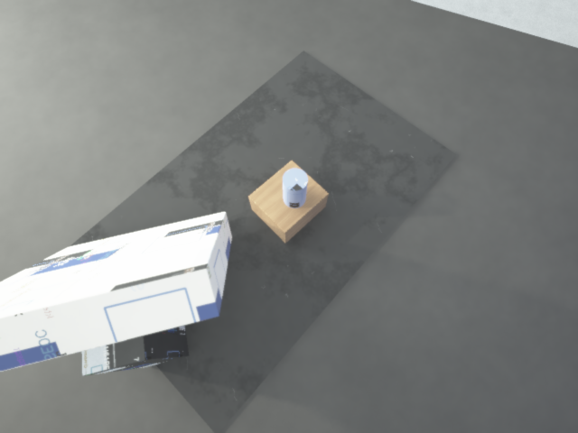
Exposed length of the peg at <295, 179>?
42 millimeters.
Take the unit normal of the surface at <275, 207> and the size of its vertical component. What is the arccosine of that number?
0°.
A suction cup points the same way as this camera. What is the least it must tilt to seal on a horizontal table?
21°.
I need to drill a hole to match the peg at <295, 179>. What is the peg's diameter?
24 millimeters.
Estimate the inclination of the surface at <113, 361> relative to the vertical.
90°.
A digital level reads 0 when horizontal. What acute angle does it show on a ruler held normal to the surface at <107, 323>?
58°.
